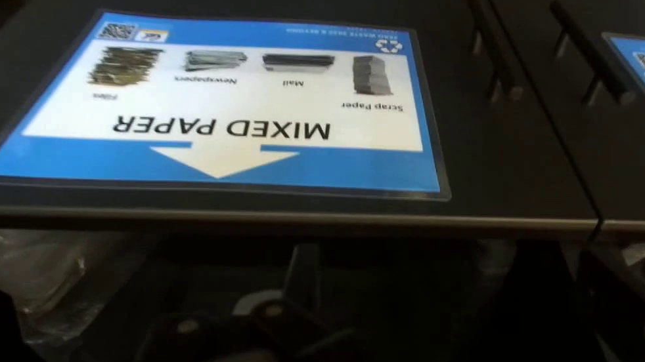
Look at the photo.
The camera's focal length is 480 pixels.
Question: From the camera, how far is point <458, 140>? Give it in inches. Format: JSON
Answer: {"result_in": 13.7}

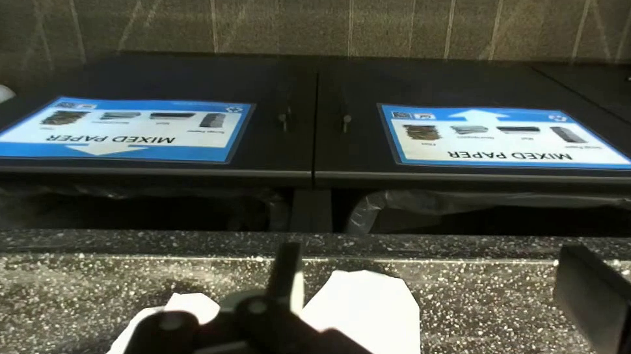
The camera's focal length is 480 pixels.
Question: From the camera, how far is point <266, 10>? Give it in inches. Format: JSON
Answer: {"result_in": 41.7}

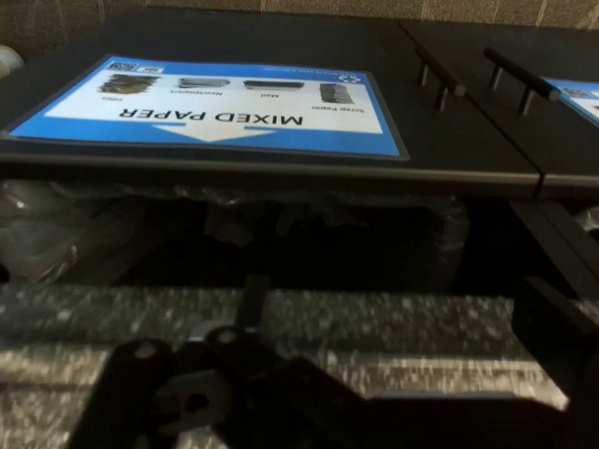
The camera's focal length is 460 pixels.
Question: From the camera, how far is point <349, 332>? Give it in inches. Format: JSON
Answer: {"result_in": 6.8}

